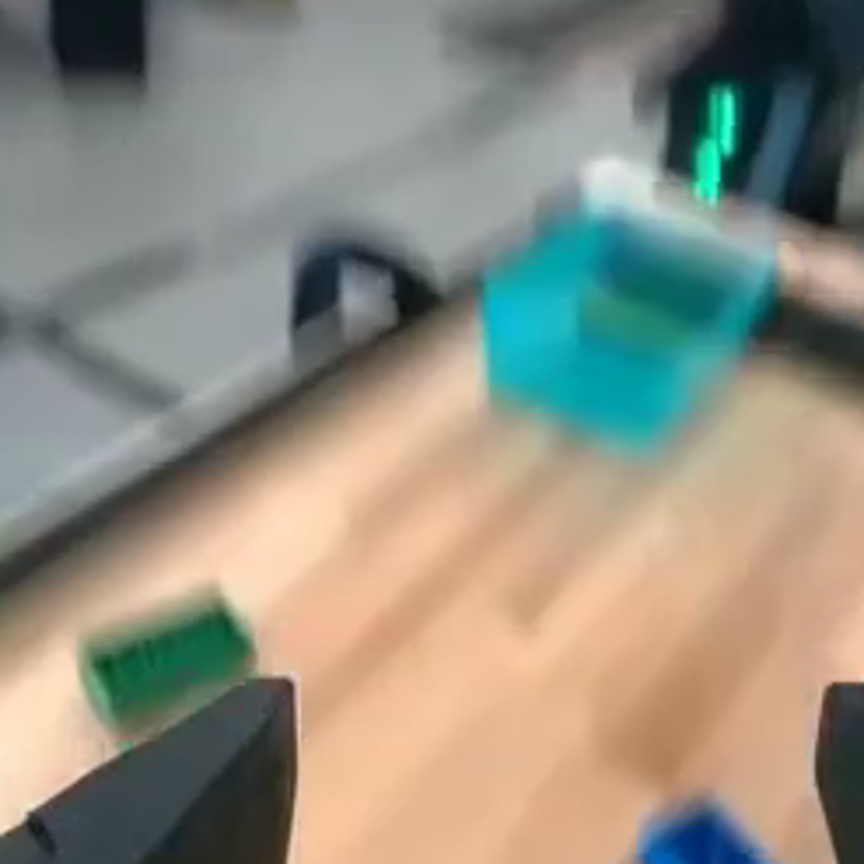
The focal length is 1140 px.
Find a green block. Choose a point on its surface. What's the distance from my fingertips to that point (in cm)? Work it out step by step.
Where the fingertips would meet: at (582, 740), depth ≈ 11.0 cm
Green block: at (183, 652), depth ≈ 44.8 cm
Forward = object depth − fingertip depth = 44.8 − 11.0 = 33.8 cm
Right of the fingertips ≈ -12.6 cm
Down from the fingertips ≈ 2.5 cm
Distance = √(forward² + right² + down²) = √(33.8² + (-12.6)² + 2.5²) = 36.2 cm
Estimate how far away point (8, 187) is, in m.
2.628
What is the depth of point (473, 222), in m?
2.874
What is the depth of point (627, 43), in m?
4.200
